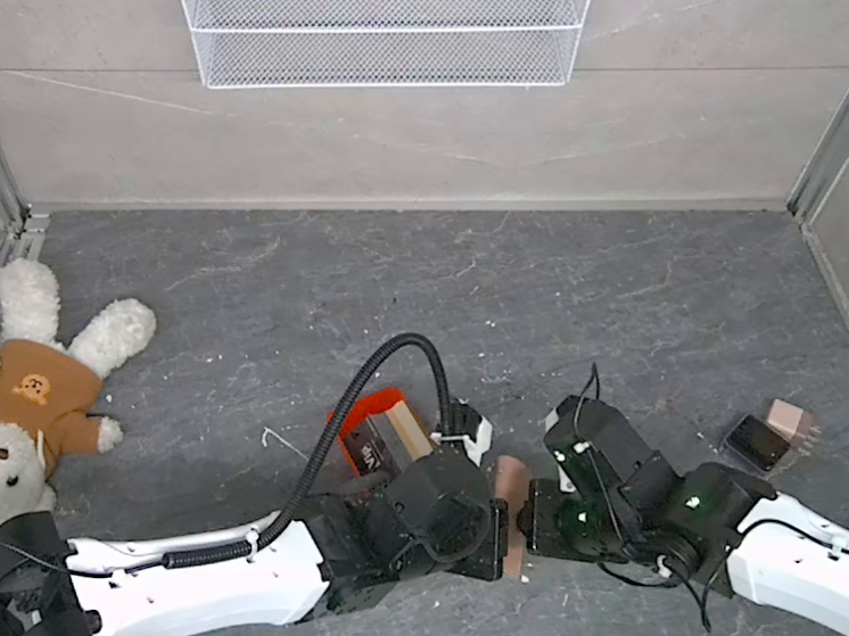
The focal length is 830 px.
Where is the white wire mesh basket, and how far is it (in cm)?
(504, 36), 100.5 cm
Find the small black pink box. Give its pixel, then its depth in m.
(760, 443), 0.960 m
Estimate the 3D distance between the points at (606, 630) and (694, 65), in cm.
70.8
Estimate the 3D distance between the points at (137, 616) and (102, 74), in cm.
80.0
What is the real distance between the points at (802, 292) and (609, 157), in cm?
32.2
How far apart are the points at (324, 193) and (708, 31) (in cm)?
56.9
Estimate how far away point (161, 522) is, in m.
0.93
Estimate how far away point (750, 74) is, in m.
1.10
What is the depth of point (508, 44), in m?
1.00
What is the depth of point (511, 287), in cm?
114.4
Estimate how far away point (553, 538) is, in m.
0.74
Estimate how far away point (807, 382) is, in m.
1.05
